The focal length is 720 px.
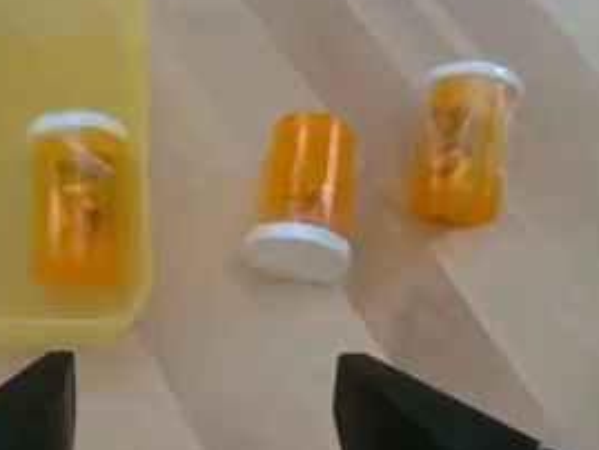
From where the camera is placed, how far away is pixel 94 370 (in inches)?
12.05

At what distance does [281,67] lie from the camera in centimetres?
38.8

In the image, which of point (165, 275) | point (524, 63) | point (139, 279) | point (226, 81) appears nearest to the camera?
point (139, 279)

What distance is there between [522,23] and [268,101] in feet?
0.501

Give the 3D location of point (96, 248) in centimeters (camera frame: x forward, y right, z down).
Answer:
(29.1, -8.5, 1.0)

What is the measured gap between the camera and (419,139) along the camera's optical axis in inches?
15.25

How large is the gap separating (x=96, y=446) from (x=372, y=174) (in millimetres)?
188

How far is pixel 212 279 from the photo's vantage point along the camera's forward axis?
335 mm

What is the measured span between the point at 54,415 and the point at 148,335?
242mm

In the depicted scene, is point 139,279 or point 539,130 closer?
point 139,279

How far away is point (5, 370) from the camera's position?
0.297 meters

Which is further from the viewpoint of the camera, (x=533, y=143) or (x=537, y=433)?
(x=533, y=143)

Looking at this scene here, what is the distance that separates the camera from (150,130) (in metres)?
0.358

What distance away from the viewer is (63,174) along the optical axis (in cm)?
29.8

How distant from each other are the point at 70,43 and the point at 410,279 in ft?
0.687

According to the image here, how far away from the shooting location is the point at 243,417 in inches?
12.33

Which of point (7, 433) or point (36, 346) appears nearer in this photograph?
point (7, 433)

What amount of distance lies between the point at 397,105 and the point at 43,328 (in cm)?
22.2

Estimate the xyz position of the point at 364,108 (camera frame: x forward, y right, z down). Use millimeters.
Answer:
(388, 31, -60)

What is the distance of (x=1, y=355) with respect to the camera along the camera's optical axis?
30.0cm

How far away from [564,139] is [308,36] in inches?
5.58

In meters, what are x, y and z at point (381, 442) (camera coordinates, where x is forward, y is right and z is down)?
(0.093, 0.010, 0.027)

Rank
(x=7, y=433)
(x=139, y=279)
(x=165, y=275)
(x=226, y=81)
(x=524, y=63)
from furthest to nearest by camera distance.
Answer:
(x=524, y=63) → (x=226, y=81) → (x=165, y=275) → (x=139, y=279) → (x=7, y=433)
